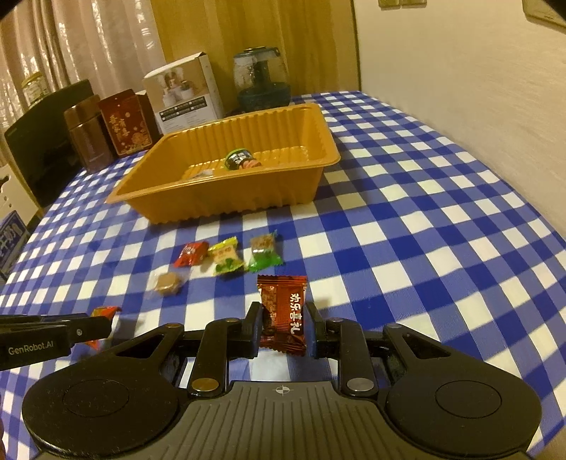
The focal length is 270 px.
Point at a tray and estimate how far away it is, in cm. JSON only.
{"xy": [212, 198], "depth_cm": 28.2}
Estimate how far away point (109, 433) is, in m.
0.034
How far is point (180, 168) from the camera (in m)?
0.416
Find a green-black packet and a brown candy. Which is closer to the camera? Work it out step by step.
Green-black packet: pixel (240, 159), depth ≈ 36.7 cm
Brown candy: pixel (284, 315), depth ≈ 14.4 cm
Compare the depths: 14.4 < 36.7
Answer: brown candy
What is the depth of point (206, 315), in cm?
20.9
